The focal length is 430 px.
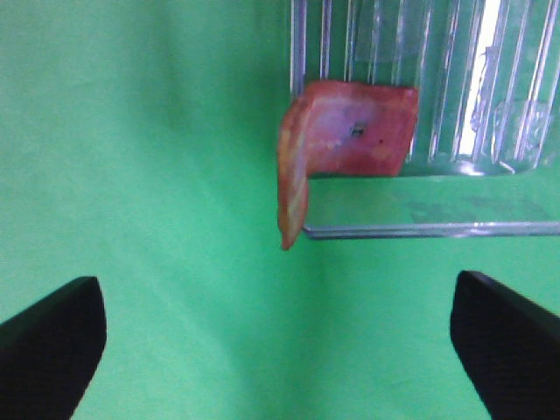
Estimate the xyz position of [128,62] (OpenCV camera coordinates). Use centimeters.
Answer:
(-6.7, -5.7, 19.3)

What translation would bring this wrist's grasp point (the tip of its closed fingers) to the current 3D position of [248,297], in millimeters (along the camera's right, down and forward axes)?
(-17, 29, 123)

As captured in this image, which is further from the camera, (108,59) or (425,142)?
(425,142)

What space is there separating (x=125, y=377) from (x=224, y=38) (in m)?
0.204

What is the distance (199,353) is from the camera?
257 mm

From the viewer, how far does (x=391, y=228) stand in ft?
0.582

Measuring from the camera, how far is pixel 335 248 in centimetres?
23.5

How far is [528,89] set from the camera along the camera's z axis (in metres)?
0.205

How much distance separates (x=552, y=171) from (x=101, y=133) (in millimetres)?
225

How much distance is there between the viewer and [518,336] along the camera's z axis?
0.093 meters

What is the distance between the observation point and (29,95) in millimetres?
197

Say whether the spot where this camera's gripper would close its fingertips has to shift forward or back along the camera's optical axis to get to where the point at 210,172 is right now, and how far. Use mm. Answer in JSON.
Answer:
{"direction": "forward", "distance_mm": 93}

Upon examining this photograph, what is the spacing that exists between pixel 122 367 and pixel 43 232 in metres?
0.095

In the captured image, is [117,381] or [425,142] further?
[117,381]

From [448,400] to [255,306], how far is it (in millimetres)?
146

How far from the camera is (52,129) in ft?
0.665

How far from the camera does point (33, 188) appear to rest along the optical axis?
0.213 meters

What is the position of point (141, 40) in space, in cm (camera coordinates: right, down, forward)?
(-6.0, -6.5, 18.9)

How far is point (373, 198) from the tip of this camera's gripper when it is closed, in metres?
0.099

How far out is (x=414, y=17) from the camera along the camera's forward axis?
191 millimetres

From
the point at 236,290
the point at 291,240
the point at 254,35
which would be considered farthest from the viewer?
the point at 236,290

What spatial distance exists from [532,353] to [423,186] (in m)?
0.132

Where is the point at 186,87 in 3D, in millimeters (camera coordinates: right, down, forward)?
(-42, -47, 198)

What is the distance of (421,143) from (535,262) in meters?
0.102

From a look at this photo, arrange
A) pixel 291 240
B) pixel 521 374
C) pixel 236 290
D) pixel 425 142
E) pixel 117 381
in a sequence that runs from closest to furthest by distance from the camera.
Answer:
pixel 521 374 < pixel 291 240 < pixel 425 142 < pixel 236 290 < pixel 117 381

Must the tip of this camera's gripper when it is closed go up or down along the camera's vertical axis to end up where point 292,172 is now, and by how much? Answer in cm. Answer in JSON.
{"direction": "up", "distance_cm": 3.7}

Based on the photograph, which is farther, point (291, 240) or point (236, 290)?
point (236, 290)
